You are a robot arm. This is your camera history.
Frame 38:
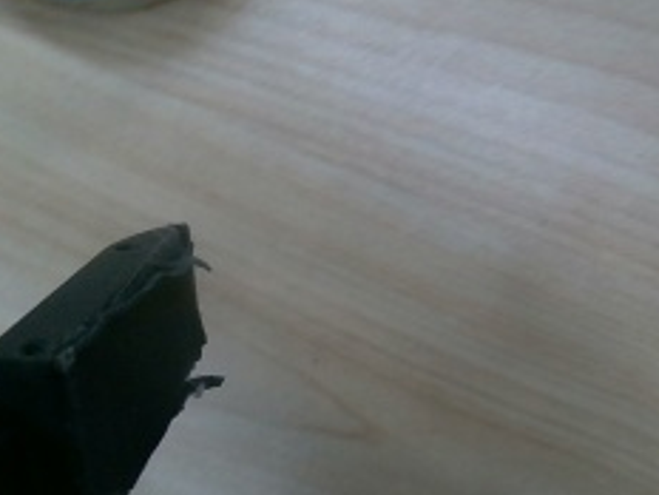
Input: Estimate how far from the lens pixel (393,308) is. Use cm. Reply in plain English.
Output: Depth: 12.8 cm.
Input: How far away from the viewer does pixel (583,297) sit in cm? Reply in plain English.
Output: It's 12.7 cm away.
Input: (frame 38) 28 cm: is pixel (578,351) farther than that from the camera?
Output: no
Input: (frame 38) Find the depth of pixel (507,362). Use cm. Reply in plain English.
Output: It's roughly 12.8 cm from the lens.
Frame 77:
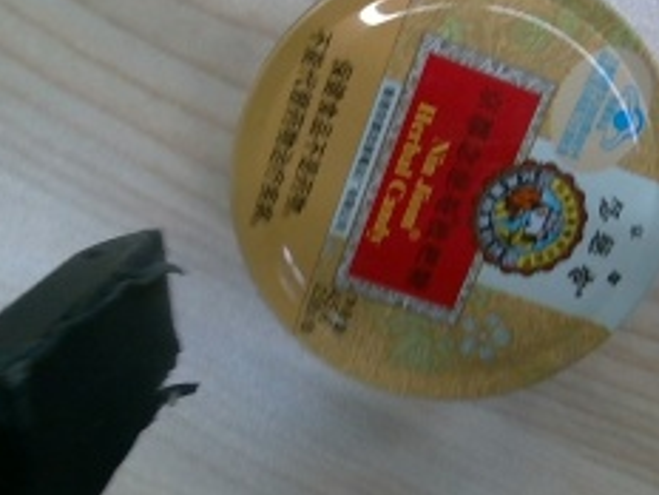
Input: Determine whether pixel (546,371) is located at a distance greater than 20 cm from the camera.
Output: no
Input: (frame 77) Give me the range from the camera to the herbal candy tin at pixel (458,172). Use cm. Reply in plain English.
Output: Its depth is about 9.1 cm.
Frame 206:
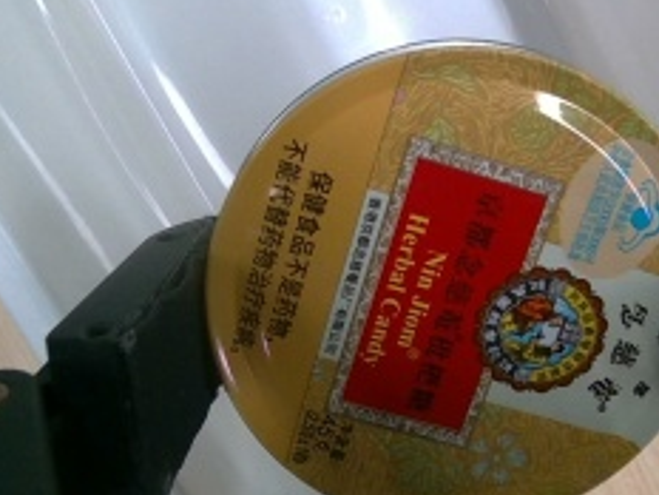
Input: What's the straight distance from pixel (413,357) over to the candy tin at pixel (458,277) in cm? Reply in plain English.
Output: My estimate is 1.3 cm.
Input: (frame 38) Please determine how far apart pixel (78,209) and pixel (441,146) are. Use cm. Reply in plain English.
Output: Somewhere around 7.4 cm.
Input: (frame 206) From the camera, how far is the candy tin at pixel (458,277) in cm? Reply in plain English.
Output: That's 8.2 cm.
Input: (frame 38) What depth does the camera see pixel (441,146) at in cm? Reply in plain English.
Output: Estimated at 12.6 cm.
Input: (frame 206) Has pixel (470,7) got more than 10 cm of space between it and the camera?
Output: yes
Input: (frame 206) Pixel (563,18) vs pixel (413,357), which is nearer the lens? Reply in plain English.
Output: Pixel (413,357) is closest.
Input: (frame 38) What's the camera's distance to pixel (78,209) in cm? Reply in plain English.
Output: Roughly 12.7 cm from the viewpoint.
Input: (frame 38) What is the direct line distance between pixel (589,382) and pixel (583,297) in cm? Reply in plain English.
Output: ~1.8 cm
